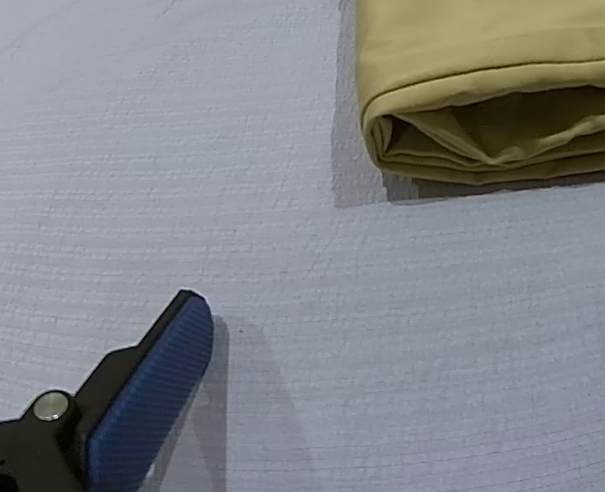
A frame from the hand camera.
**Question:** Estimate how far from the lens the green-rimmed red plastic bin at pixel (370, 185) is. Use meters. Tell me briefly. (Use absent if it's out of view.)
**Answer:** absent

**Question:** I'd like the distance from the camera to point (266, 112). Use meters. Tell me briefly.
**Answer:** 0.165 m or so.

**Question:** From where this photo was taken, how far away is the lavender bed sheet at pixel (98, 129) in meters? Tell me briefly. (Use absent if it's out of view.)
**Answer:** The depth is 0.178 m.

